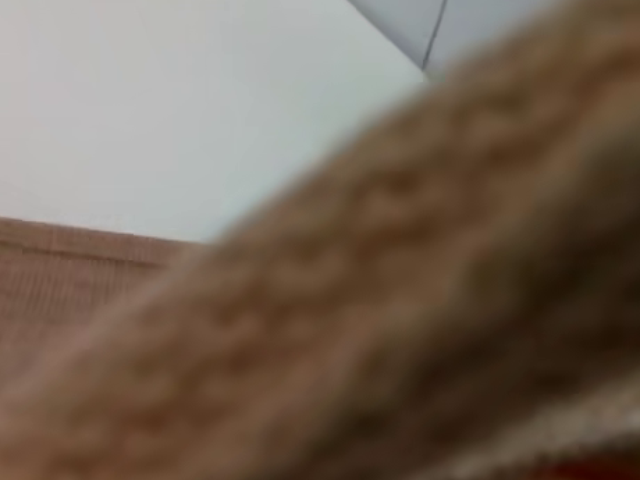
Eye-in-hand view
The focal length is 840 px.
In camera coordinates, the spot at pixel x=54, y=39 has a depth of 349 mm.
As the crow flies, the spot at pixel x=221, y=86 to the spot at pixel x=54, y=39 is 68 mm.
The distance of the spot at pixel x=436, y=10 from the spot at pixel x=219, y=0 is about 93 mm.
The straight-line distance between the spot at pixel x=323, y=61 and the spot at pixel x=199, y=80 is 53 mm.
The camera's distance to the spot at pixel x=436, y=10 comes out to 367 mm.
